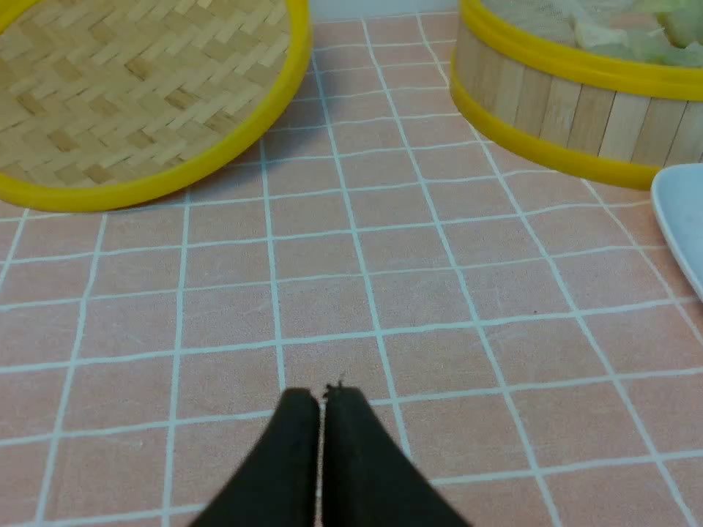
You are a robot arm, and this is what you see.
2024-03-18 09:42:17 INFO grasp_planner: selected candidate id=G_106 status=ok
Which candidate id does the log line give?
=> G_106
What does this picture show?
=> A dark two-fingered gripper reaches over a pinkish tiled surface with a yellow-rimmed woven lid, a round steamer basket with food in it, and the edge of a pale dish.
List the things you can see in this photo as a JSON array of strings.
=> ["woven lid with a yellow rim", "round steamer basket with yellow bands", "pale dish", "tiled surface", "dark gripper fingers"]
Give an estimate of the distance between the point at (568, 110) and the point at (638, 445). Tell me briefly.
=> About 20.1 centimeters, straight-line.
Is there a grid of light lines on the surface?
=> Yes, there is.
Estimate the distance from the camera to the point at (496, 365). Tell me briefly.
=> Depth: 30.1 centimeters.
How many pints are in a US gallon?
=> 8 pints
